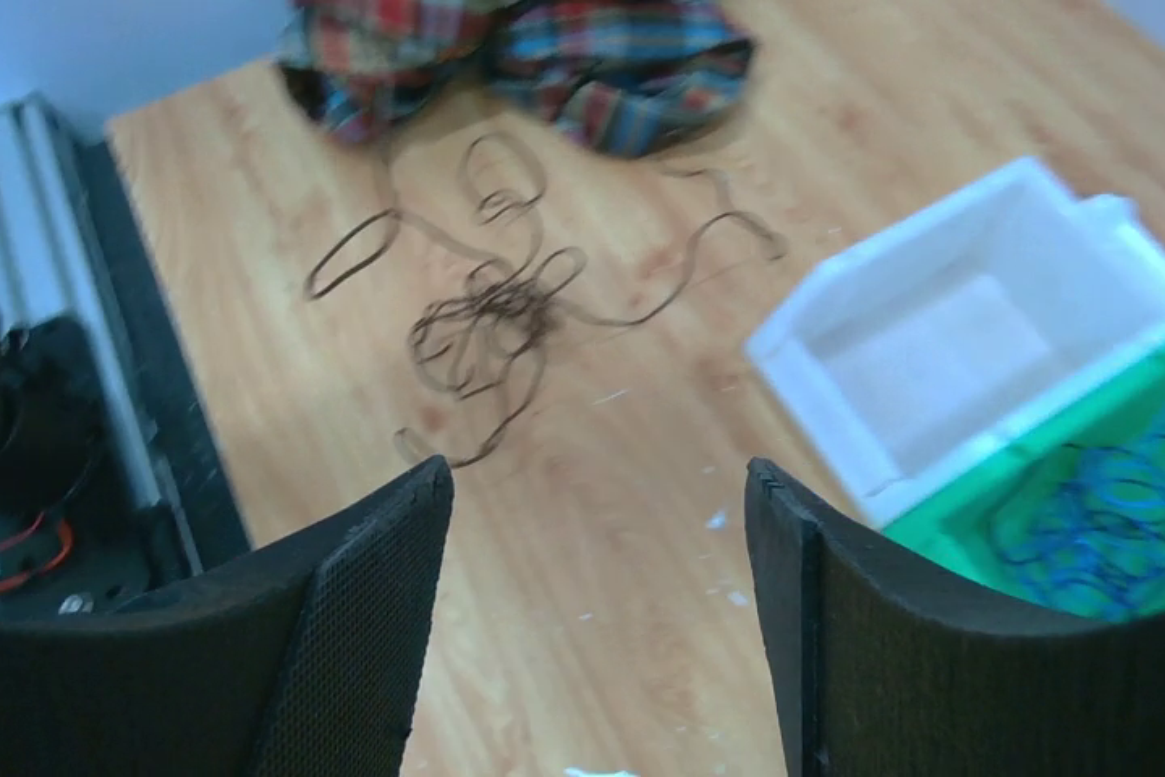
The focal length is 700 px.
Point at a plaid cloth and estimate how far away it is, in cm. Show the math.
Location: (626, 68)
Endpoints: (285, 78), (745, 78)
Size in pixels = 745 - 285 = 460 px
True size ~ 30.5 cm
Depth = focal length * true size / size in pixels = 700 * 30.5 / 460 = 46.4 cm
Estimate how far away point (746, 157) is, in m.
0.478
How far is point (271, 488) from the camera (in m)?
0.391
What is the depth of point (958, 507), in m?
0.315
